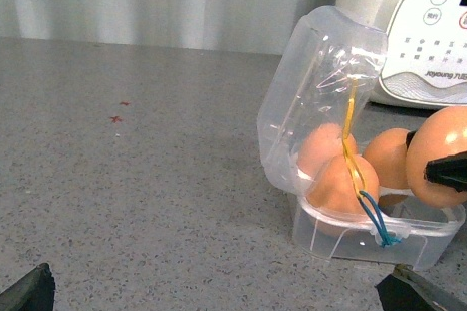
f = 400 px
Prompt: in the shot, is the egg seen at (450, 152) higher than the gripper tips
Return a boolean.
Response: true

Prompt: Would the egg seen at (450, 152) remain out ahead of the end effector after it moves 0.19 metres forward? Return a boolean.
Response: false

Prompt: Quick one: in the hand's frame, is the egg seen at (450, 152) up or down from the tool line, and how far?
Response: down by 0.022 metres

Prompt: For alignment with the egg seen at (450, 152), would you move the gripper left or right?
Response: right

